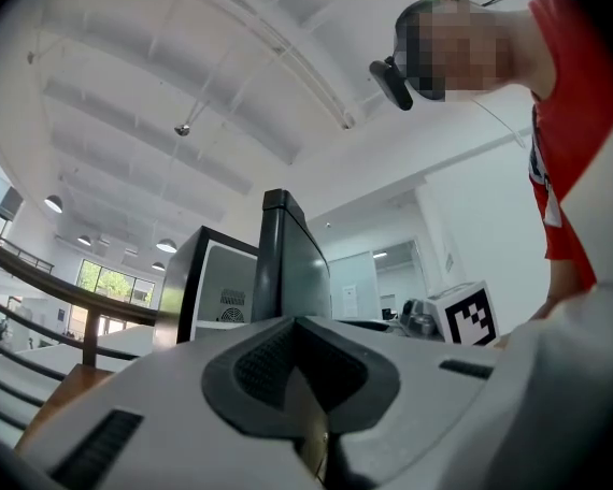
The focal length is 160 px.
Comparing point (348, 105) and point (414, 202), the more distant object is point (414, 202).
Point (238, 153) is at a depth of 2.71m.
The estimated depth of point (242, 94) from the camera is 1.69m.
The vector from point (389, 253) to point (238, 153) has a length of 3.98m.
Measured from the camera, the closer of point (411, 251) and point (152, 225) is point (411, 251).
From where the picture was taken, point (389, 253) is about 3.71m away.
